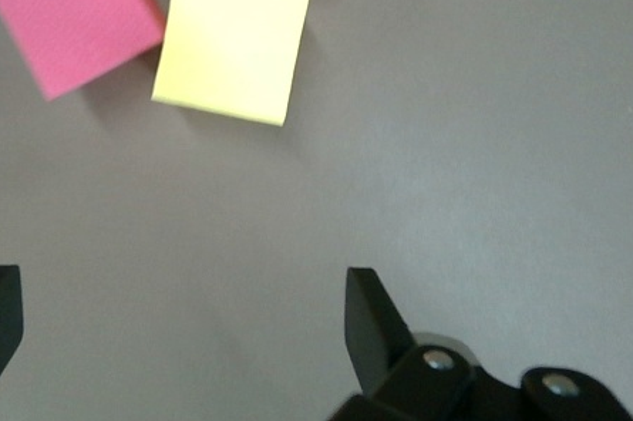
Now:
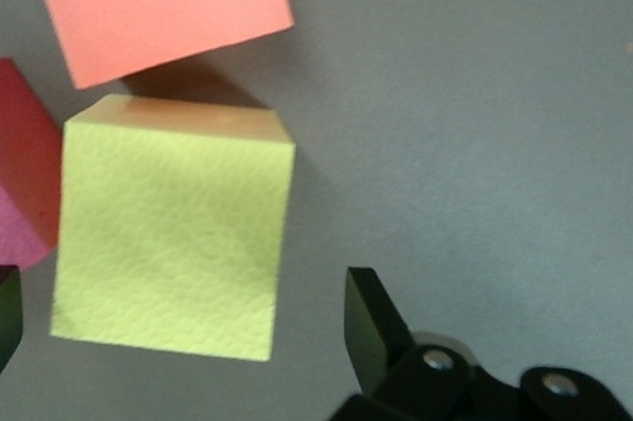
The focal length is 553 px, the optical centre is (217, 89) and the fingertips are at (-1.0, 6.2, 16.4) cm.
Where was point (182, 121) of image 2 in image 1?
out of view
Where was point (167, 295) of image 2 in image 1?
[225, 77]
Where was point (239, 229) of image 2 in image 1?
[272, 45]
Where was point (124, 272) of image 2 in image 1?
[202, 59]
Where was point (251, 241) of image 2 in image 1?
[279, 53]
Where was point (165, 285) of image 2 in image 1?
[225, 70]
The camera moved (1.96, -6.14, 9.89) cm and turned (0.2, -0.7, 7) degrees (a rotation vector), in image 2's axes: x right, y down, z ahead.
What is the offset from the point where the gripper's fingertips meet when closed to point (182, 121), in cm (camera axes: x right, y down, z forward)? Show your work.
Same point in image 1: out of view, so can't triangulate
Depth by eye: about 16.1 cm
Right of the camera = (x - centre x) * depth / focal length = (182 - 217) * 16.1 / 553 = -1.0 cm
Down from the camera = (y - centre y) * depth / focal length = (121 - 89) * 16.1 / 553 = 0.9 cm
Offset = (right, down, depth) - fingertips = (-1.0, 0.9, 16.1) - (-1.0, 6.2, 16.4) = (0.0, -5.3, -0.3) cm
Would closing now pinch that exact spot? no
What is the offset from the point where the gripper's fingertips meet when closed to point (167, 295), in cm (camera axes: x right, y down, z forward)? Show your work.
Same point in image 1: (225, 77)
Lens distortion: small
With the camera's turn undone = (225, 77) rotated by (-0.2, 0.7, -7) degrees = (230, 78)
Shift in y = 78 - 295 = -217 px
Pixels from centre = 78 - 89 = -11 px
Depth = (focal length * move down - pixels from centre * move ahead) / shift = (553 * (-6.14) - (-11) * 9.89) / (-217) = (-3395.42 - (-108.79)) / (-217) = -3286.63 / (-217) = 15.1 cm
Right of the camera = (x - centre x) * depth / focal length = (167 - 217) * 15.1 / 553 = -1.4 cm
Down from the camera = (y - centre y) * depth / focal length = (295 - 89) * 15.1 / 553 = 5.6 cm
Offset = (right, down, depth) - fingertips = (-1.4, 5.6, 15.1) - (-1.0, 6.2, 16.4) = (-0.4, -0.6, -1.3) cm
Would closing now pinch that exact spot? yes
